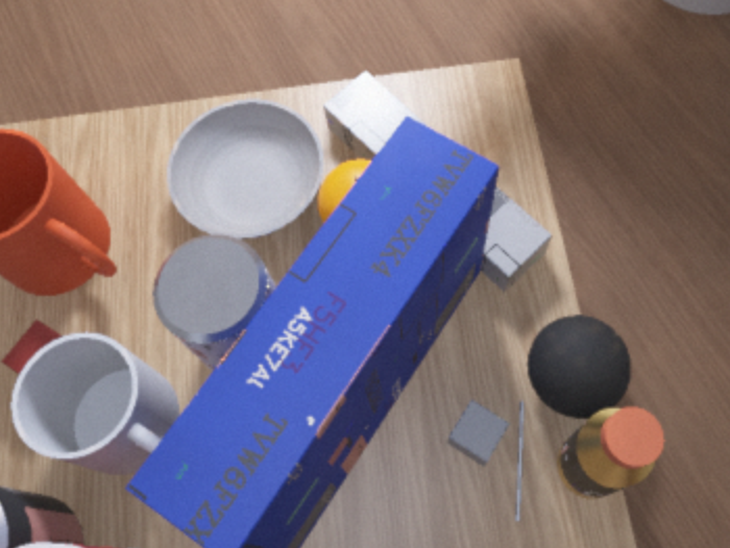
| more distant: point (x=259, y=378) or the bowl seen at (x=245, y=167) | The bowl seen at (x=245, y=167). |
| more distant: point (x=232, y=117) or the cube seen at (x=478, y=432) | Point (x=232, y=117). |
| more distant: point (x=301, y=480) or point (x=543, y=480) | Point (x=543, y=480). |
| more distant: point (x=349, y=453) or point (x=318, y=419) | Point (x=349, y=453). |
| camera-to-point (x=209, y=540) distance | 36.7 centimetres. |
